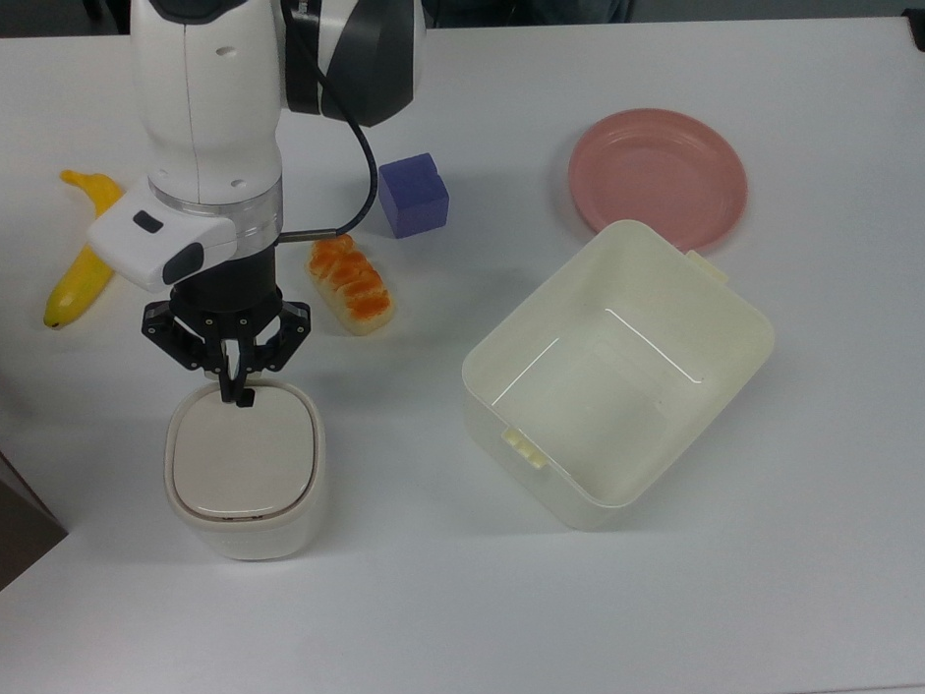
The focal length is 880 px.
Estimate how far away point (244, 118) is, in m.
0.521
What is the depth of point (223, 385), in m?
0.728
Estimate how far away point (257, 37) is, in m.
0.499
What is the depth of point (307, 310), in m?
0.696
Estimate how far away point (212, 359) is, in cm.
70.2
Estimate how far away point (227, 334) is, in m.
0.686
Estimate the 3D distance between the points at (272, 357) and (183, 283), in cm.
10.9
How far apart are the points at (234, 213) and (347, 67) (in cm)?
12.0
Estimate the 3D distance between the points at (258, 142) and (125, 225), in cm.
10.4
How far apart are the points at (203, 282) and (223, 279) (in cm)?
1.4
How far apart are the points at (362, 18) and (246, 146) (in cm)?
11.5
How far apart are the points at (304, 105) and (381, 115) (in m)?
0.054
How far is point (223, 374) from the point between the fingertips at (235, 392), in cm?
3.8
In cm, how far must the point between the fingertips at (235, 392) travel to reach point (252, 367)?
5.0
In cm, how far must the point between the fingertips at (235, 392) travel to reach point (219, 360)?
5.5
